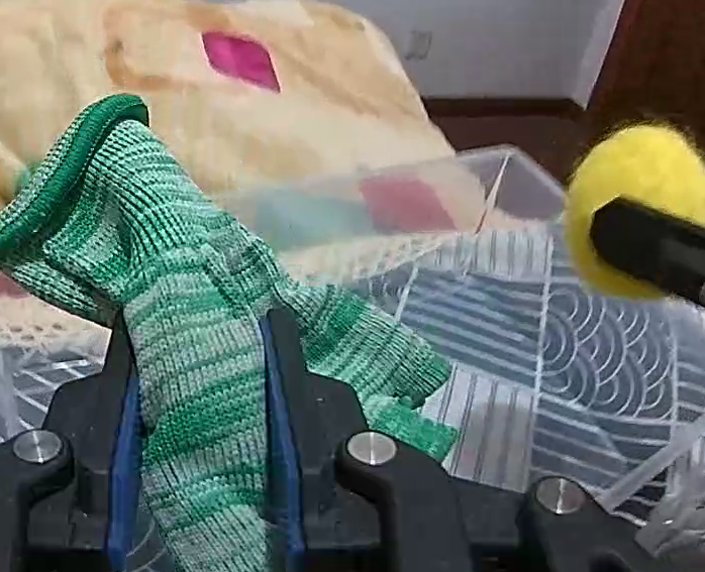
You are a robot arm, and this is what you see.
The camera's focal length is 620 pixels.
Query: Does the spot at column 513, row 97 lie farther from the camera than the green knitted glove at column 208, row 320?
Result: yes
